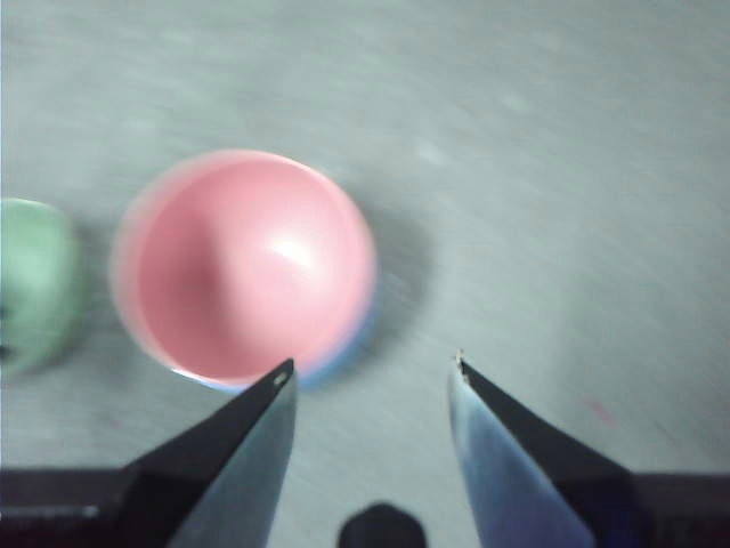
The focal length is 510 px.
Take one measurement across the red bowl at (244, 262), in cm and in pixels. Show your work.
Physical size ≈ 15.3 cm
Opposite edges: (210, 382), (278, 156)
Size in pixels = √((278 − 210)² + (382 − 156)²) = 236 px
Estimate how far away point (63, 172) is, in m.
0.54
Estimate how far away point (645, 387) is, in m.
0.32
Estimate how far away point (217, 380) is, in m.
0.29
